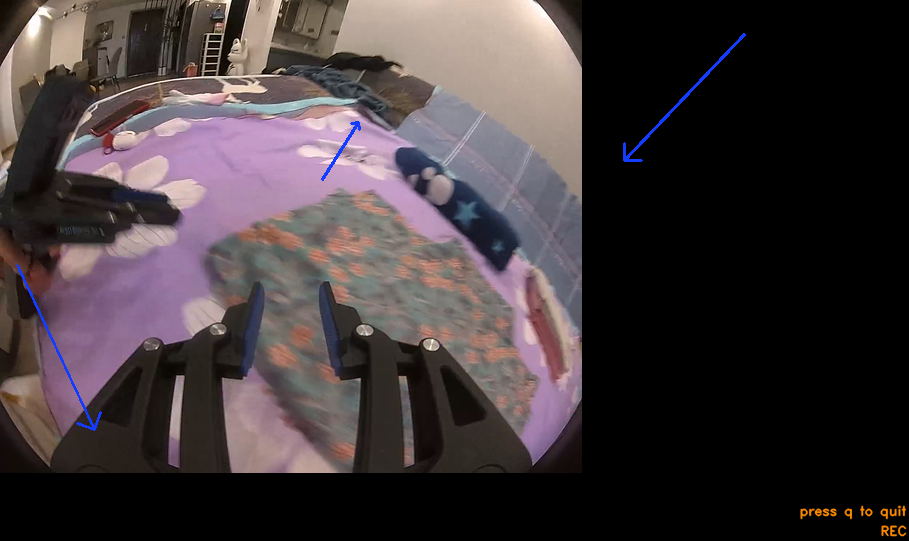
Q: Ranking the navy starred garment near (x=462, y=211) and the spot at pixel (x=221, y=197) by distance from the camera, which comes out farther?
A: The navy starred garment near (x=462, y=211)
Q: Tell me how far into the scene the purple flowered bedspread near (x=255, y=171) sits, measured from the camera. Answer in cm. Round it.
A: 35 centimeters
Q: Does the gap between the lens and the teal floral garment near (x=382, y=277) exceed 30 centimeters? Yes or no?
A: No
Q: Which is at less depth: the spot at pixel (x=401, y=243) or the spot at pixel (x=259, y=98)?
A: The spot at pixel (x=401, y=243)
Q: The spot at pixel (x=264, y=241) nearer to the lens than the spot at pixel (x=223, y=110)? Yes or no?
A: Yes
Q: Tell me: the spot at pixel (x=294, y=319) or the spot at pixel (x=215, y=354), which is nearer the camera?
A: The spot at pixel (x=215, y=354)
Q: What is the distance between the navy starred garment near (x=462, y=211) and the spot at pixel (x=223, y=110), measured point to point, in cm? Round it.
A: 59 centimeters
